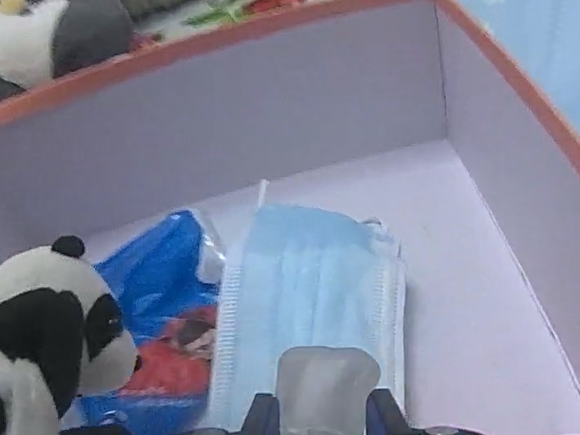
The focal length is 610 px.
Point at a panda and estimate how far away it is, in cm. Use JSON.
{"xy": [38, 329], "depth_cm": 17.1}
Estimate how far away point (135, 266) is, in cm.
30.9
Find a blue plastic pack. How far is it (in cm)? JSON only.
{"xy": [165, 280], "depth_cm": 31.8}
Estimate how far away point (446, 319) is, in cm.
30.7
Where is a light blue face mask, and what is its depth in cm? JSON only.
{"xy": [316, 280], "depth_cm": 30.6}
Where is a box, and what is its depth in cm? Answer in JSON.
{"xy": [560, 219], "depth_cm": 24.4}
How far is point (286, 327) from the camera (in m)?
0.290
